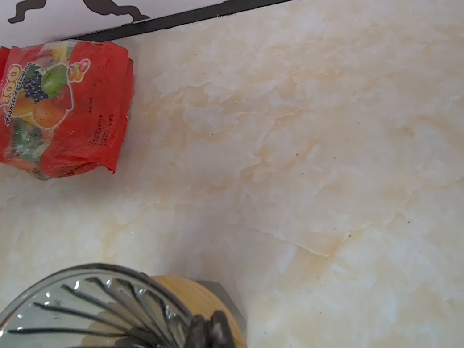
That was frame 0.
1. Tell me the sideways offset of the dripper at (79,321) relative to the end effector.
5.8 cm left or so.
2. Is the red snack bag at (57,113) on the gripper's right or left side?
I'm going with left.
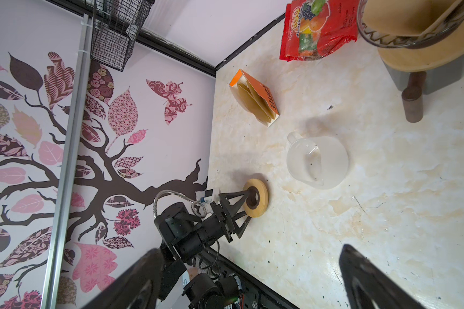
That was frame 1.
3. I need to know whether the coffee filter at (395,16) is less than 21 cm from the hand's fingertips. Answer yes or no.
no
